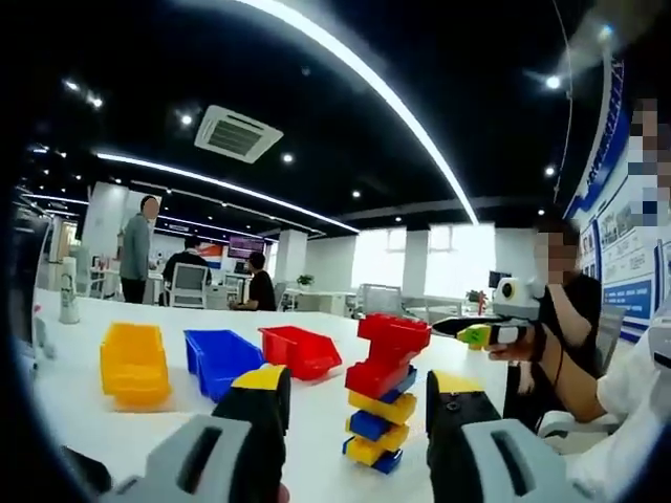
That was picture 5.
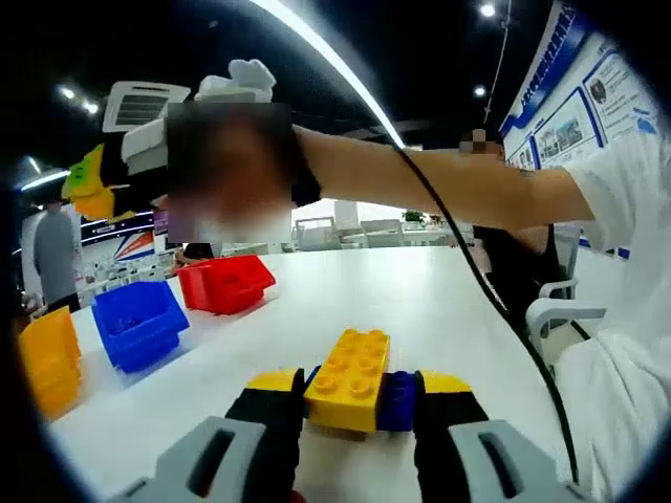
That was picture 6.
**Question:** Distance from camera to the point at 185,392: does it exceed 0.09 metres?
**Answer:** yes

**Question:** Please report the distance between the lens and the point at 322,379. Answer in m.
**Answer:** approximately 0.09 metres

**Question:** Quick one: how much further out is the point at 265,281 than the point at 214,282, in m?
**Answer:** approximately 0.08 metres

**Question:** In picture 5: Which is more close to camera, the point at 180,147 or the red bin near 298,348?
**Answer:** the red bin near 298,348

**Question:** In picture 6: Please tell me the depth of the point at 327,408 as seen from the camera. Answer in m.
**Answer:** approximately 0.08 metres

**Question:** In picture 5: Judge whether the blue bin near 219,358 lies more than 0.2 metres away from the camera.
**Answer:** yes

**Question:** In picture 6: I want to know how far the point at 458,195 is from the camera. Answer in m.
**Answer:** approximately 0.17 metres

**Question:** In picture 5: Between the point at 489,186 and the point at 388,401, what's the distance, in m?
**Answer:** approximately 3.80 metres

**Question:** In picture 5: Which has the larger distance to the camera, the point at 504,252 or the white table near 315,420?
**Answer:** the point at 504,252

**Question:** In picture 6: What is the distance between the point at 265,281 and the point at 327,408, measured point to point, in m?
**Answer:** approximately 0.31 metres

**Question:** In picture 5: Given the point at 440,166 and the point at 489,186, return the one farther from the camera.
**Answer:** the point at 489,186

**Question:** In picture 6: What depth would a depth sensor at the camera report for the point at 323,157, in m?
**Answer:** approximately 0.15 metres

